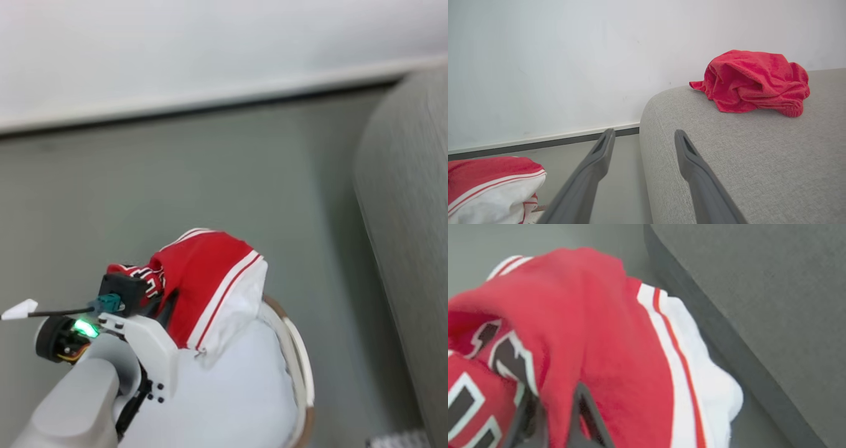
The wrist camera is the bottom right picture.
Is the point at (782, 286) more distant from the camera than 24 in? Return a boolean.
False
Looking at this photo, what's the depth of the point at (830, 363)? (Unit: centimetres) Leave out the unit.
39.6
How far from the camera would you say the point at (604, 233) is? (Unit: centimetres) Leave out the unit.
64.3
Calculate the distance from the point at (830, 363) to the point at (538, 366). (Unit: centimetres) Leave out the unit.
36.4
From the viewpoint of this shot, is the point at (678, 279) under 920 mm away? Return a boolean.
True
